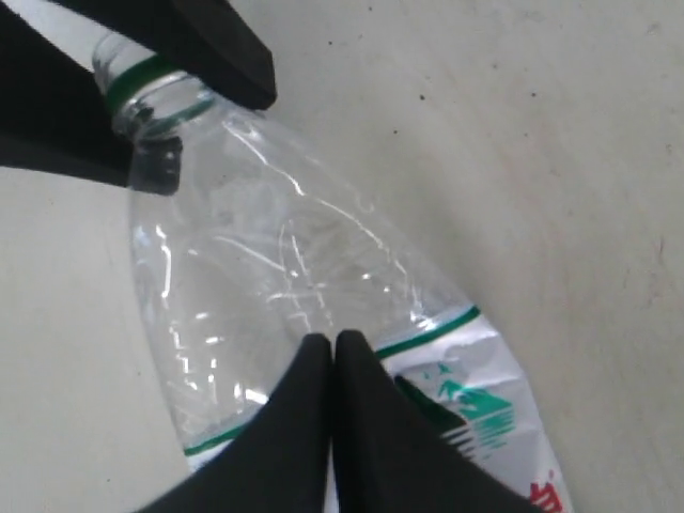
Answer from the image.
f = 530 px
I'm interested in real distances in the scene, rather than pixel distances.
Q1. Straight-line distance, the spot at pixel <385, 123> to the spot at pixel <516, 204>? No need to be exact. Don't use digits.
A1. three centimetres

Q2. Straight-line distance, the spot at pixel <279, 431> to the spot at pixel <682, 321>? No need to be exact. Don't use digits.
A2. seven centimetres

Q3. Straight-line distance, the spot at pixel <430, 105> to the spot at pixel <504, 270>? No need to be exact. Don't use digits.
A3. four centimetres

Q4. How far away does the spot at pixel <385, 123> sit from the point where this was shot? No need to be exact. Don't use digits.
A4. twelve centimetres

